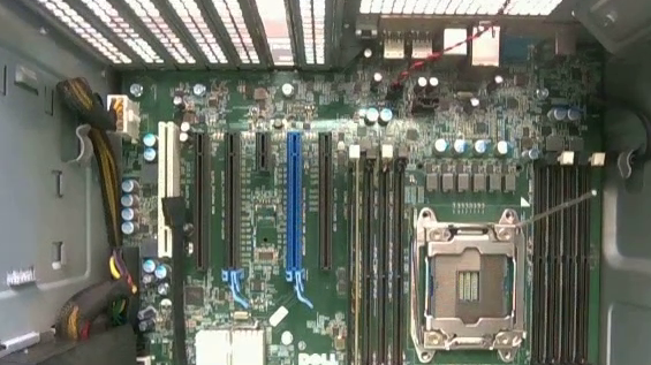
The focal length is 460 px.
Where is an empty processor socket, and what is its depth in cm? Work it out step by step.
Location: (470, 286)
Edges: (467, 223), (467, 349)
Size in pixels = 349 - 223 = 126 px
Physical size: about 8.4 cm
Distance = focal length * physical size / size in pixels = 460 * 8.4 / 126 = 30.7 cm
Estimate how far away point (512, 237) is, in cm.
30.4
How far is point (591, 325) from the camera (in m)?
0.309
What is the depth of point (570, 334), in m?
0.308
